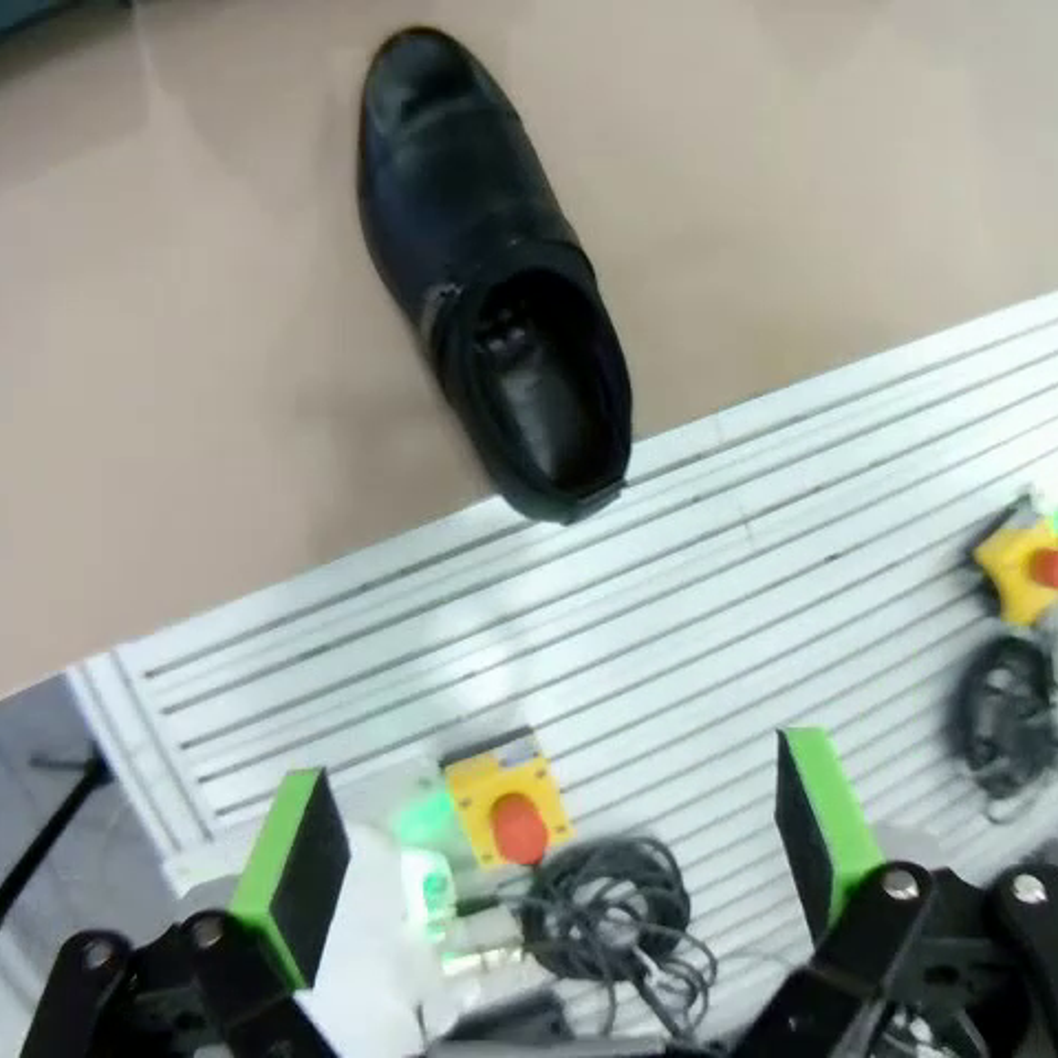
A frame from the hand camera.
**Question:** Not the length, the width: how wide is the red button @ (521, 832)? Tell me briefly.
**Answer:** About 0.037 m, judging by the image.

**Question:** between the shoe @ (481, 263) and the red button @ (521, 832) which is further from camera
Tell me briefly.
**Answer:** The red button.

